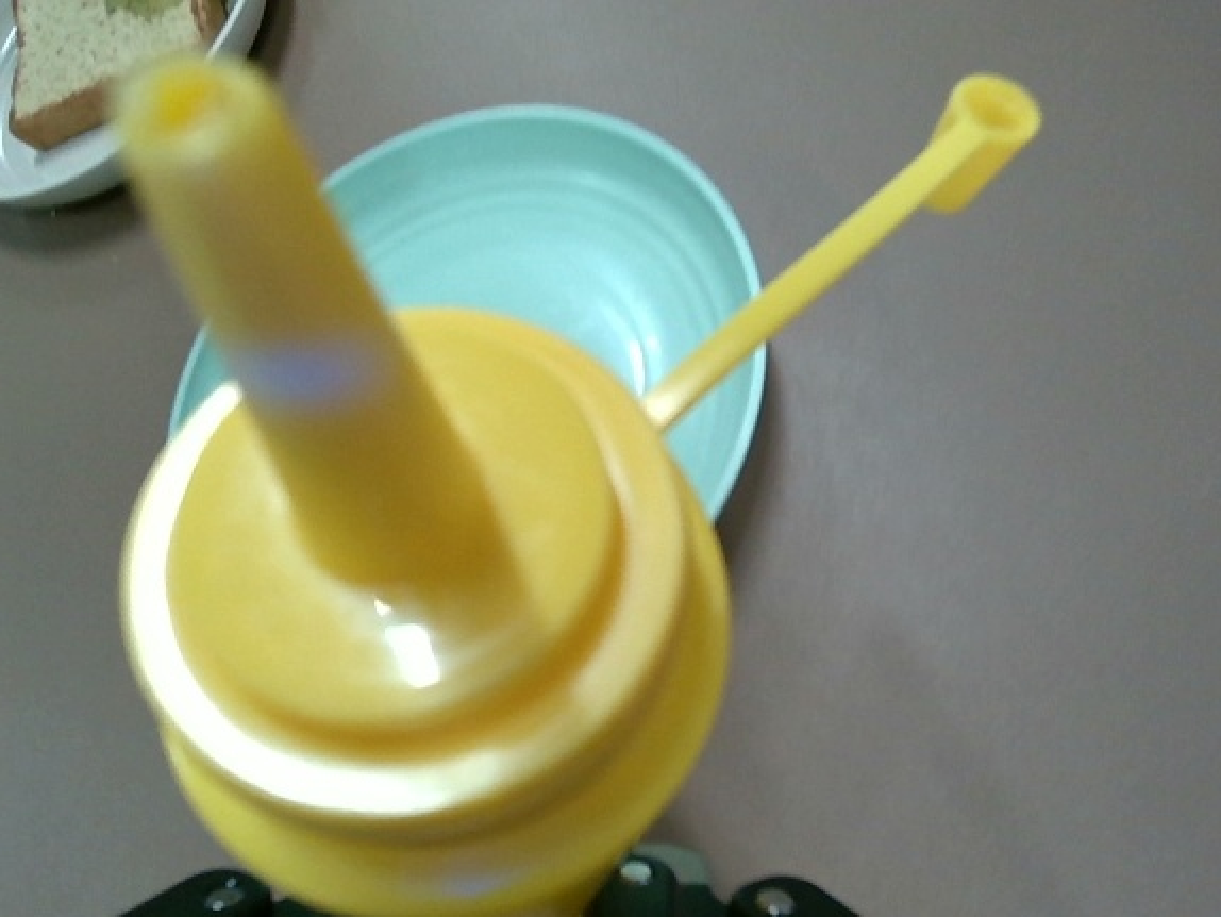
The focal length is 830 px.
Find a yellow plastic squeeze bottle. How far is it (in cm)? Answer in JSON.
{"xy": [424, 575], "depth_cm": 6.6}
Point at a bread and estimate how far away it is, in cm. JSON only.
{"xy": [75, 43], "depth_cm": 37.9}
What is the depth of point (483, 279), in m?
0.282
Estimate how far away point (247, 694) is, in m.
0.064
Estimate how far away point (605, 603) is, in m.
0.068
